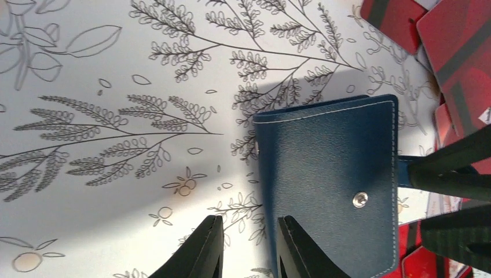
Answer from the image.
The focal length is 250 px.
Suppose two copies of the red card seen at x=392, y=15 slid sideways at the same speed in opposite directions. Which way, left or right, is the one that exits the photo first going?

right

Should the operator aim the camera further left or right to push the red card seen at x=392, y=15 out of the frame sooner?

left

